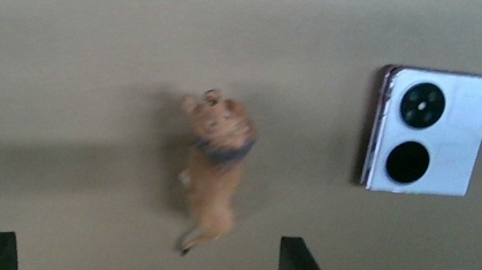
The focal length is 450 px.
### Set the gripper width for the phone @ (429, 147): how wide is it in cm? Roughly is fine. Write numbers in words.
eight centimetres

### Of the phone @ (429, 147) and the lion statue @ (213, 170), which is a longer way from the camera?
the phone

